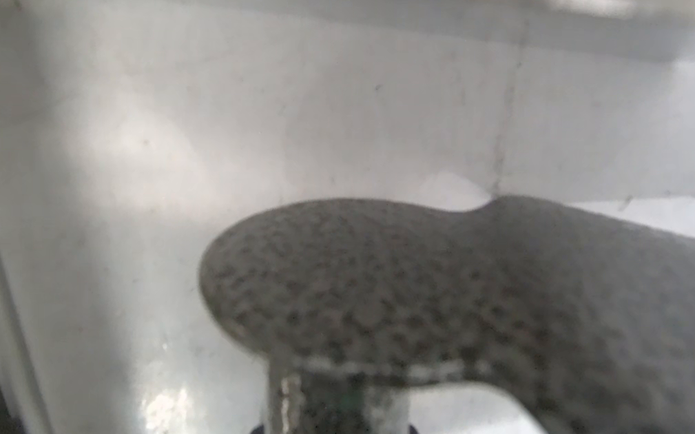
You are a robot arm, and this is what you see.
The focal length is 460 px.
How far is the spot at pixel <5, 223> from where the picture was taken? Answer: 7.7cm
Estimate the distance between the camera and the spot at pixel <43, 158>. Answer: 7.5cm
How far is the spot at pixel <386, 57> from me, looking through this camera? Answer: 7.8cm
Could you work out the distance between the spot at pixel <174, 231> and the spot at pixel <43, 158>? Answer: 2.4cm
